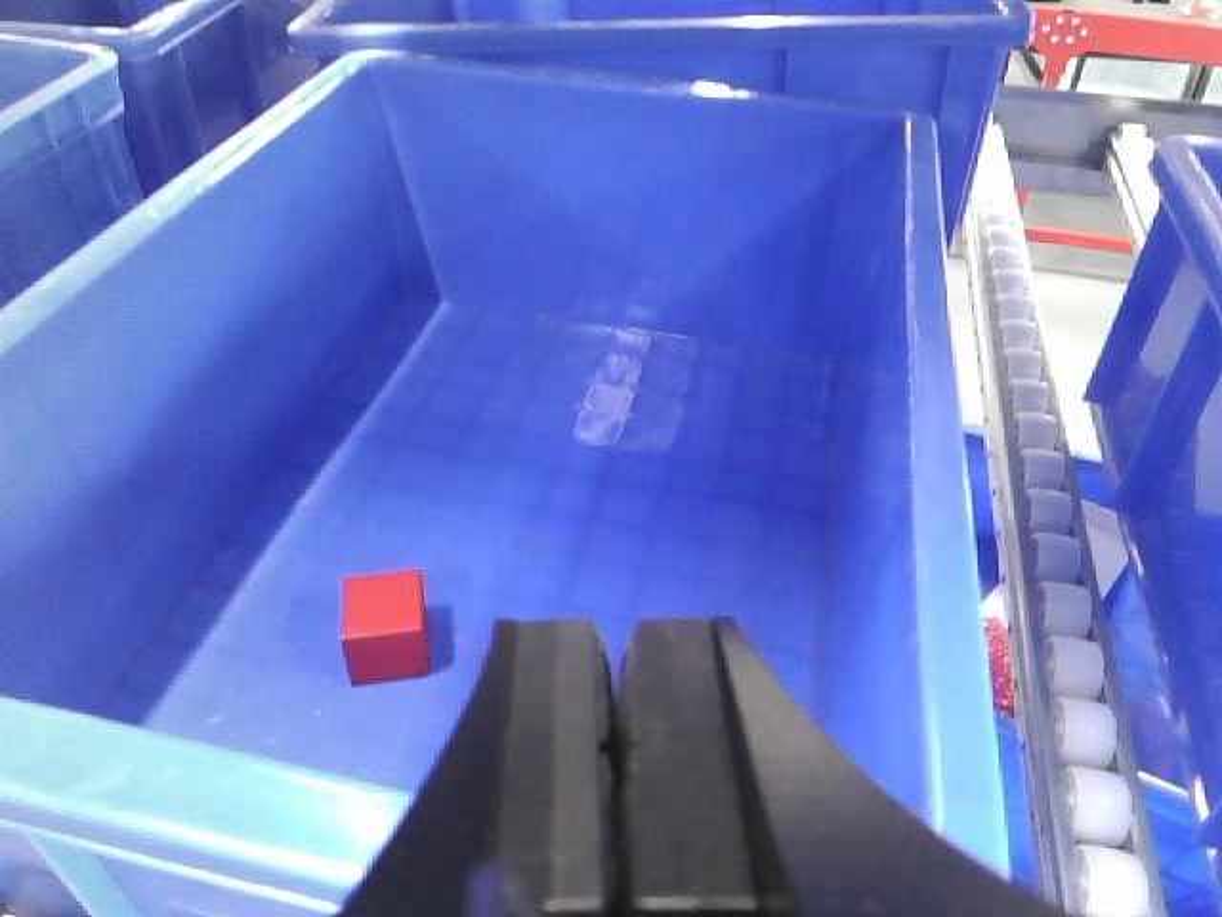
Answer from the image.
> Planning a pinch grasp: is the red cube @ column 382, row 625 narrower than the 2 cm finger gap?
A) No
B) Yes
A) No
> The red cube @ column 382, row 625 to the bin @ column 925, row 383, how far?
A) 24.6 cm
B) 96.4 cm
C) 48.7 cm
A) 24.6 cm
